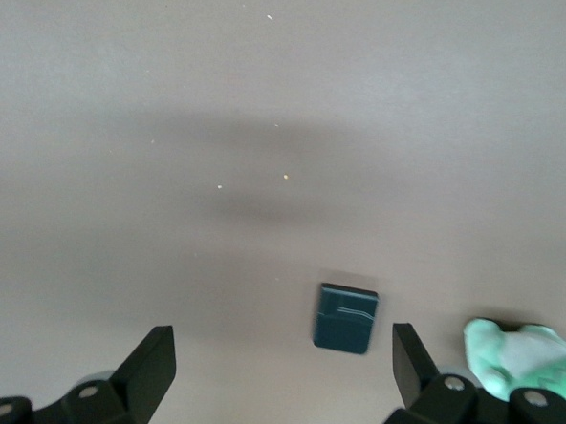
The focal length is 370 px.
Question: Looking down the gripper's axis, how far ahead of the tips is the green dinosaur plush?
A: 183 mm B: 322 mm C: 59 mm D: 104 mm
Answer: A

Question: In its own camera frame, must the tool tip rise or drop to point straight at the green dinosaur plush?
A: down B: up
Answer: A

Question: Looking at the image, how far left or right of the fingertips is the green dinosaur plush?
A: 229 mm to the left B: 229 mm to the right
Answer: B

